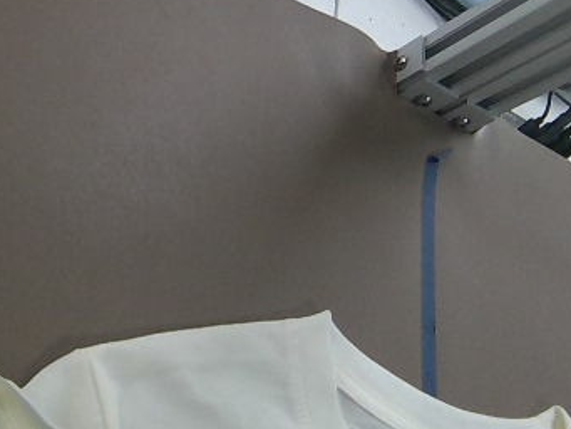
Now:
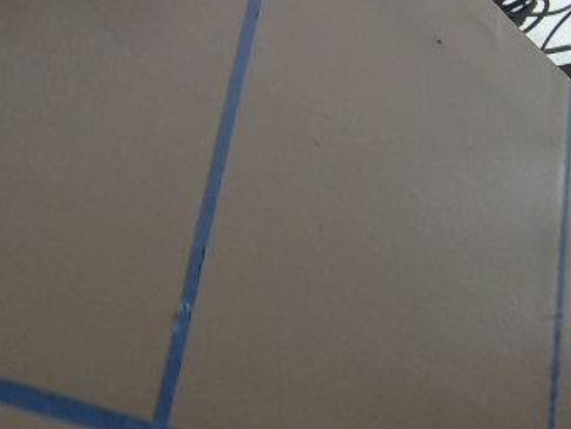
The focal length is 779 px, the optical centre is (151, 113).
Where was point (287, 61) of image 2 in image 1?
[475, 371]
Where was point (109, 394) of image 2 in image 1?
out of view
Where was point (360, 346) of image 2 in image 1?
out of view
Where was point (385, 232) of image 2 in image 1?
out of view
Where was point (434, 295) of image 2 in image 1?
out of view
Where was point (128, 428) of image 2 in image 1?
out of view
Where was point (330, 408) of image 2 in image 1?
out of view
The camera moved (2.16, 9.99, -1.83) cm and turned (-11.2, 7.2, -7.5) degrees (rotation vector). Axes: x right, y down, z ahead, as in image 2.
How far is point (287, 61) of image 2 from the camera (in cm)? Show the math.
Same point in image 1: (475, 371)
Lens distortion: small
Corrected for the turn = (475, 371) rotated by (11.2, -7.2, 7.5) degrees = (330, 234)
Parallax in y = 234 - 61 = 173 px
Pixels from centre = 234 - 113 = 121 px
Depth = (focal length * move down - pixels from centre * move ahead) / parallax = (779 * 9.99 - 121 * (-1.83)) / 173 = (7782.21 - (-221.43)) / 173 = 8003.64 / 173 = 46.3 cm
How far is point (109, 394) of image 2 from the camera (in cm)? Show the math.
Same point in image 1: out of view, so can't triangulate
Depth ≈ 34.1 cm
